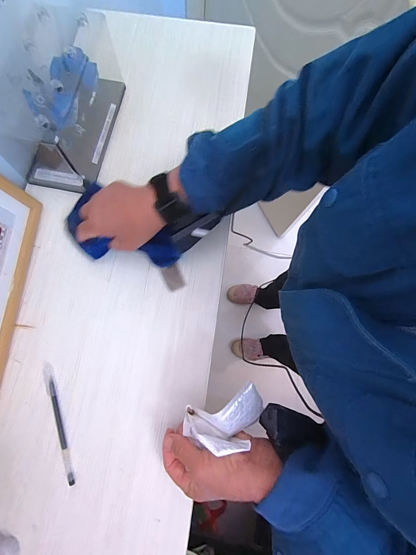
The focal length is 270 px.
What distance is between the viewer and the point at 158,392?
0.356m

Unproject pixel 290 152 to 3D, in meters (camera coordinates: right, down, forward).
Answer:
(0.082, -0.127, 0.280)

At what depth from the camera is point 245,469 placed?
11.48 inches

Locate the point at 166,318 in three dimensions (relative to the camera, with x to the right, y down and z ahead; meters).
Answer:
(-0.060, 0.057, 0.384)

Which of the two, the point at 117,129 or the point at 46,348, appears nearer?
the point at 46,348

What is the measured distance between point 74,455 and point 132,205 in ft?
1.047

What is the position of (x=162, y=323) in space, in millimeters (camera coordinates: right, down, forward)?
(-67, 65, 382)

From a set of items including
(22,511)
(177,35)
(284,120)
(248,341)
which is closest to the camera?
(284,120)

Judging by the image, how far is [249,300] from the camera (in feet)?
4.104

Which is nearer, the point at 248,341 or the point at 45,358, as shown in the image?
the point at 45,358

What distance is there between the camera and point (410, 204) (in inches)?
6.69

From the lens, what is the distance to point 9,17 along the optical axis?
0.346 meters

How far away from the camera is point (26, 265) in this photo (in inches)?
15.13

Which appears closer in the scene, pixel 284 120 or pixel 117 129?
pixel 284 120

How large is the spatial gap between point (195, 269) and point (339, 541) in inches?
12.48

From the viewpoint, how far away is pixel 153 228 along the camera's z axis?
1.067 ft

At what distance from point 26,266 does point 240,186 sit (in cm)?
32.7

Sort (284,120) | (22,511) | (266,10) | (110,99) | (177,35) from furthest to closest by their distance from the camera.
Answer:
(266,10), (177,35), (110,99), (22,511), (284,120)

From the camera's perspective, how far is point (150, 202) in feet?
0.998

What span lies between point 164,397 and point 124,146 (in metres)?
0.391

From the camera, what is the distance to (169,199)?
295mm

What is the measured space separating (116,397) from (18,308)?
0.626 ft

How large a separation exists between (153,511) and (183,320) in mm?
230
